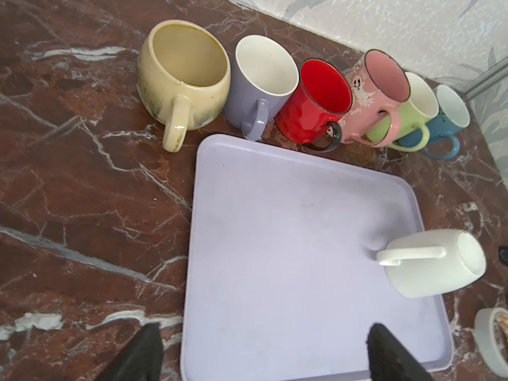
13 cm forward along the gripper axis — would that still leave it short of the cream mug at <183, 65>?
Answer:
yep
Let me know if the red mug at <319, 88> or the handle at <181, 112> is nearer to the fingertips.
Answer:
It's the handle that's closer.
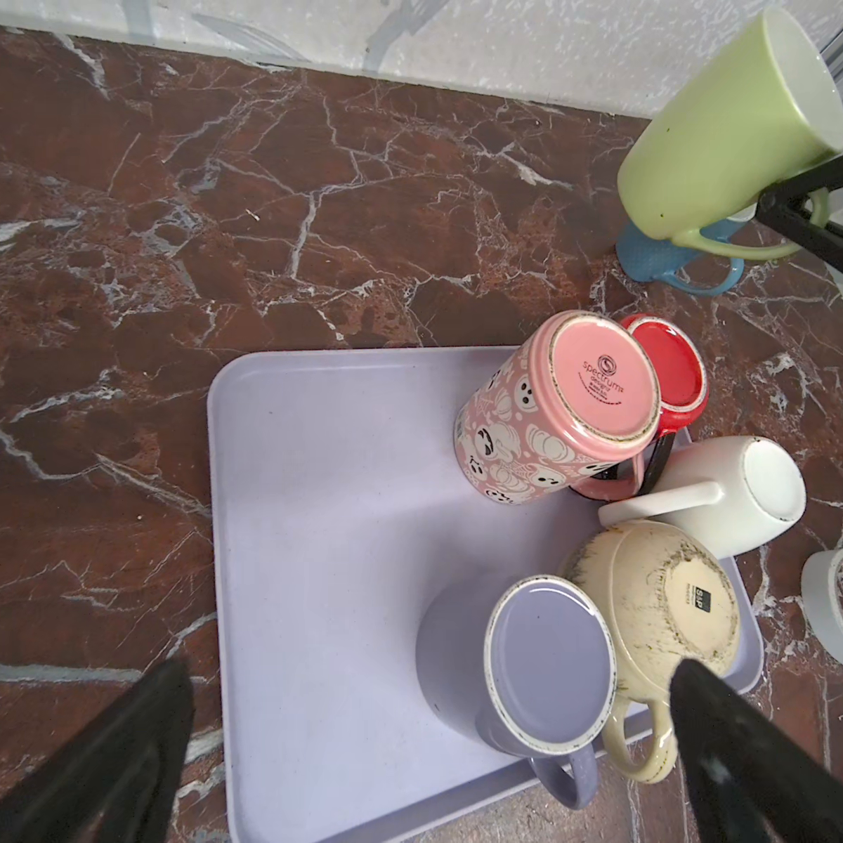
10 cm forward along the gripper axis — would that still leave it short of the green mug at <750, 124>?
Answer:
yep
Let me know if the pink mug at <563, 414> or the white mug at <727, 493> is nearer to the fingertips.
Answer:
It's the pink mug that's closer.
